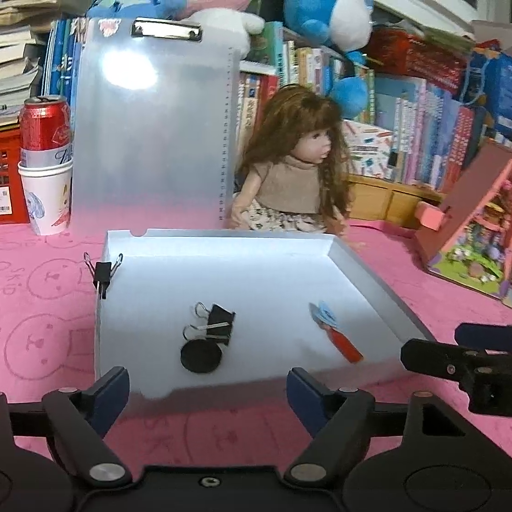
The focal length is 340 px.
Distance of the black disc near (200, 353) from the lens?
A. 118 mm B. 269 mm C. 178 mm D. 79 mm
B

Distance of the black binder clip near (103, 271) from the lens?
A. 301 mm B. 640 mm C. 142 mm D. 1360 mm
A

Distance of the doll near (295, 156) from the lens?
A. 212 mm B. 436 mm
B

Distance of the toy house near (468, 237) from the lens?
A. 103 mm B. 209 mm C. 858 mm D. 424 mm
D

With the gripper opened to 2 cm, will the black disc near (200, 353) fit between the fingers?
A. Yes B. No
B

